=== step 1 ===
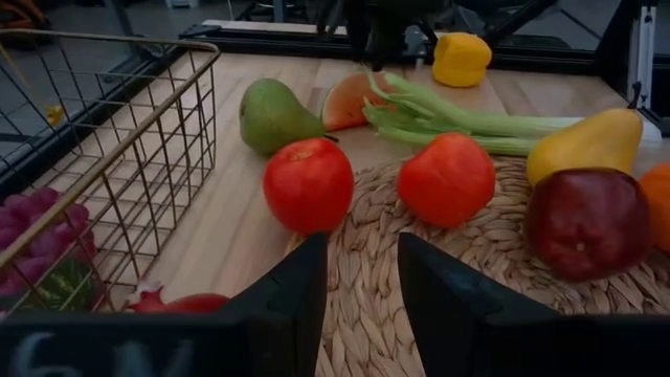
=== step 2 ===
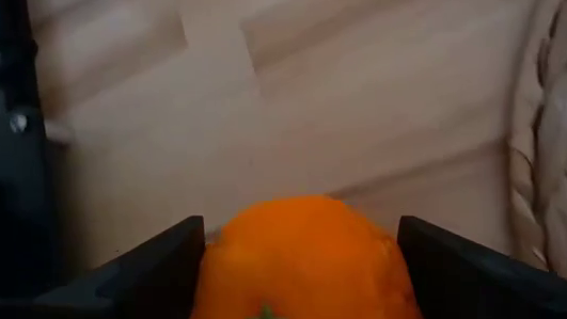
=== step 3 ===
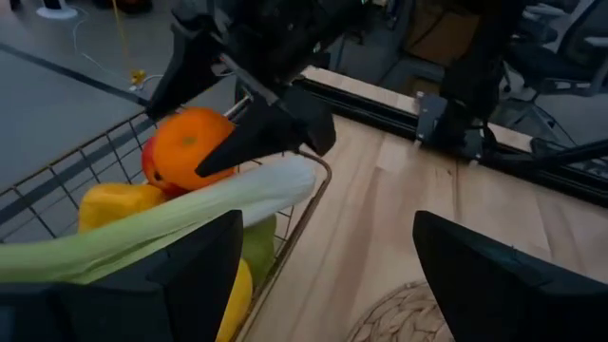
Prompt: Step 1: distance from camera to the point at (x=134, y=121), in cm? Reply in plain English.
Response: 41.2 cm.

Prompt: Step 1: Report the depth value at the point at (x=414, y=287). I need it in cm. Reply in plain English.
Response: Maybe 9.0 cm.

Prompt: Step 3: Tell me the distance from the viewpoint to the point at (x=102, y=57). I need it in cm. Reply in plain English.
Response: 226.4 cm from the camera.

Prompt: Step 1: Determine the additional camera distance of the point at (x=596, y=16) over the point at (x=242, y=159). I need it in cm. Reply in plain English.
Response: Close to 315.9 cm.

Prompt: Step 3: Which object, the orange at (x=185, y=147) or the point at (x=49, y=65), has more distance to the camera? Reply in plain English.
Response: The point at (x=49, y=65) is the more distant one.

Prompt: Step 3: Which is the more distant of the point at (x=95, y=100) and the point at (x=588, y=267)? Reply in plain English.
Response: The point at (x=95, y=100), by depth.

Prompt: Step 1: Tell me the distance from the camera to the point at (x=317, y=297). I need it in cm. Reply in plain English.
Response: Somewhere near 8.1 cm.

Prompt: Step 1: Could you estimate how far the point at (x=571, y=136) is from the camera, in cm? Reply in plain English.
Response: Depth: 28.8 cm.

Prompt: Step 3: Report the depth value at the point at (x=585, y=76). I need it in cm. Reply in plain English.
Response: Maybe 217.4 cm.

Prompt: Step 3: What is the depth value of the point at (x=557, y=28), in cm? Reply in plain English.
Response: Close to 243.2 cm.

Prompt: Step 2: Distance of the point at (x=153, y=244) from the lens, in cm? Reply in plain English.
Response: Estimated at 7.9 cm.

